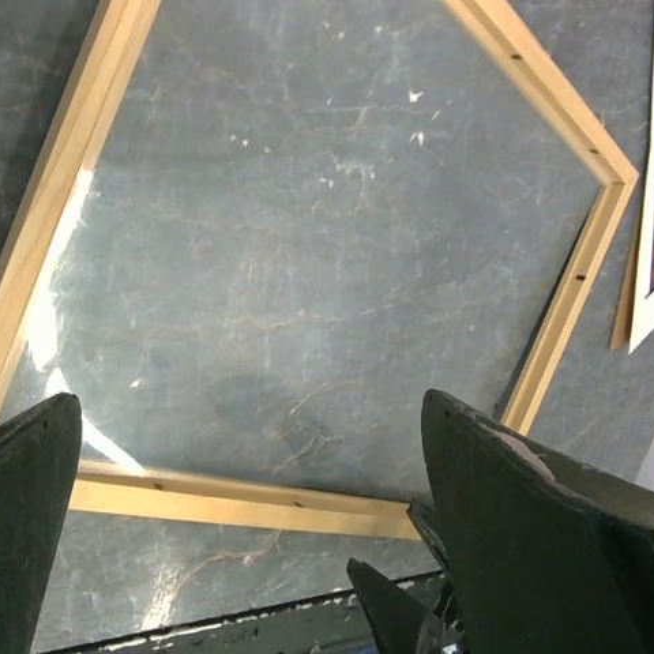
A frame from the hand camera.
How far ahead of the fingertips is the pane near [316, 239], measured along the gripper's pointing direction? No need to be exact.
17 cm.

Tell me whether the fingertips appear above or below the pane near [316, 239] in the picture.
Below.

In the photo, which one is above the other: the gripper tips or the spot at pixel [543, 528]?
The gripper tips.

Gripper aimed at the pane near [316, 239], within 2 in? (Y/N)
N.

